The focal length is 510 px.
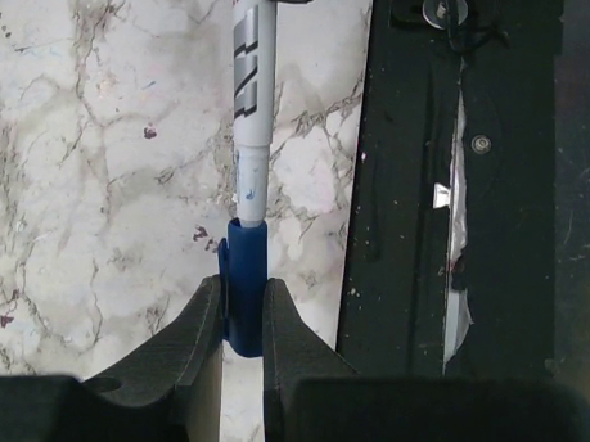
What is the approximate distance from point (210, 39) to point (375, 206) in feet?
0.542

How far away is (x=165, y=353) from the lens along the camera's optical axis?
0.290 ft

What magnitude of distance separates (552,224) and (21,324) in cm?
33.7

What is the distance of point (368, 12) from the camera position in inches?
13.96

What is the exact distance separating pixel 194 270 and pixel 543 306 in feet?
0.693

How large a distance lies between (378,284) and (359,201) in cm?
5.4

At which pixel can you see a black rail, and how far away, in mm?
[419, 170], 328 mm

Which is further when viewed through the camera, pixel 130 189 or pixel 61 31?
pixel 61 31

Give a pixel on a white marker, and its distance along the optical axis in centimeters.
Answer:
(252, 93), 11.8 centimeters

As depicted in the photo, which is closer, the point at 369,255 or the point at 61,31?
the point at 369,255

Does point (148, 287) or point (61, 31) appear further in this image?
point (61, 31)

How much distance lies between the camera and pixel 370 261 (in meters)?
0.315

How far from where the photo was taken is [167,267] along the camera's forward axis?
31.5cm

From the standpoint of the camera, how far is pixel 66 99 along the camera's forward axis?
1.129 ft

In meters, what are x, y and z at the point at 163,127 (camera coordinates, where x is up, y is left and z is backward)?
(0.063, 0.089, -0.338)

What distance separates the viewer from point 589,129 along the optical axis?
12.93 inches

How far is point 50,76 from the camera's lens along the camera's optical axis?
1.145ft

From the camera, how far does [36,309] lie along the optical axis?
31.1cm

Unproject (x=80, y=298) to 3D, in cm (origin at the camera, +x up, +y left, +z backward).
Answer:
(-4.9, 13.6, -31.2)
